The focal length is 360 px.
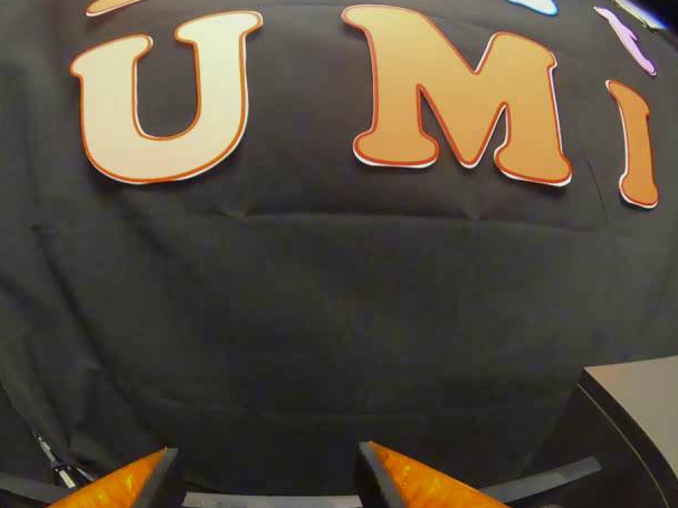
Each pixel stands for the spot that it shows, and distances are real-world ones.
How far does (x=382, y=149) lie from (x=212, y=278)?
349 mm

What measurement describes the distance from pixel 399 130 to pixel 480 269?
279 mm

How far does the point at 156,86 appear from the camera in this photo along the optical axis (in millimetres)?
461

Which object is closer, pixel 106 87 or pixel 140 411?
pixel 106 87

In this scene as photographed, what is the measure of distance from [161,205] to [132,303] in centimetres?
20.8

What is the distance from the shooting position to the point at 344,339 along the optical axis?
580 mm

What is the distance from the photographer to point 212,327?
0.565 metres

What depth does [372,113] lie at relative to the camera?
19.53 inches

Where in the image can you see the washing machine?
(268,507)

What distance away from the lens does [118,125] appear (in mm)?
472

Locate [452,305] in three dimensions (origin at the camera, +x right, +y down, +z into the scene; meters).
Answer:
(0.192, 0.091, 0.575)

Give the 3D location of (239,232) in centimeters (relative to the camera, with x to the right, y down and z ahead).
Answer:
(-14.8, -3.9, 53.0)

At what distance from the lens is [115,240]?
0.521 meters

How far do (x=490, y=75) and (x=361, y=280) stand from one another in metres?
0.465

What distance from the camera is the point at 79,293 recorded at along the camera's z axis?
53.7 centimetres

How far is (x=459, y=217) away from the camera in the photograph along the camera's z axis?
541mm
